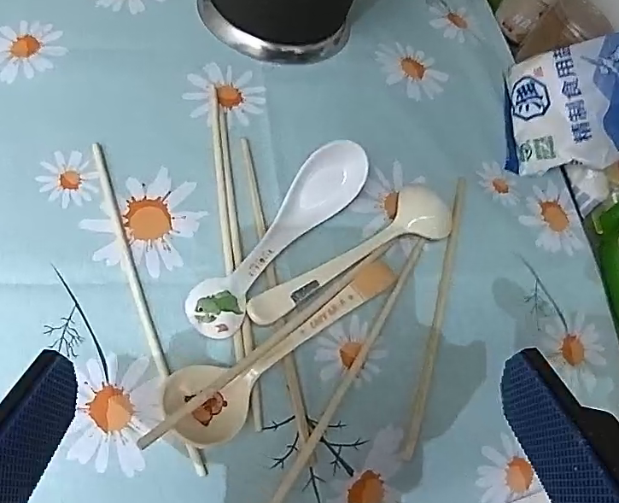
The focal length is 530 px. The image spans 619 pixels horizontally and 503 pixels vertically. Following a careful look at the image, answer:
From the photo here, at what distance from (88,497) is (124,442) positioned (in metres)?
0.034

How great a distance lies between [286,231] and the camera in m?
0.298

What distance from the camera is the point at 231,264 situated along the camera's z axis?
0.284 meters

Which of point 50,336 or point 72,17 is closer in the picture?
point 50,336

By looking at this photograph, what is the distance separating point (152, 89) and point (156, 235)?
0.105 meters

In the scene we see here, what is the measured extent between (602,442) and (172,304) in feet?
0.745

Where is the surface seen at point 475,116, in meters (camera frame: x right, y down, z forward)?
(0.133, -0.106, 0.396)

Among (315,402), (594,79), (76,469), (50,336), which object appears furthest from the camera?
(594,79)

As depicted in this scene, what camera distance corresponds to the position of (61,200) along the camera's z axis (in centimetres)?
27.3

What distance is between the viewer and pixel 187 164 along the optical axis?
30.6 cm

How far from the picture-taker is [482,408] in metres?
0.295

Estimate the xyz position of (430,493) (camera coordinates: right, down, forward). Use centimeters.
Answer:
(6.7, 13.4, 26.5)

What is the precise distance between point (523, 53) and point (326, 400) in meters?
0.354

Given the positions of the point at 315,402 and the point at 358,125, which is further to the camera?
the point at 358,125

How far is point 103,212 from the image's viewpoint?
0.278 meters

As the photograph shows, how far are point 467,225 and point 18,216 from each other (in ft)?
0.926

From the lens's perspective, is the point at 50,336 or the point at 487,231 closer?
the point at 50,336

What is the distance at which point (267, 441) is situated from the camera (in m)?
0.254

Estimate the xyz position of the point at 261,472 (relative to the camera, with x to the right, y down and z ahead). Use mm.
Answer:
(-23, 111, 247)

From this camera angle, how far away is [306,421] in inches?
10.40

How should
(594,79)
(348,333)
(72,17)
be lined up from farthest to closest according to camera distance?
(594,79) > (72,17) > (348,333)

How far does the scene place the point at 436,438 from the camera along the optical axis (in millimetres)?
279

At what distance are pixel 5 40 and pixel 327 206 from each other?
9.92 inches
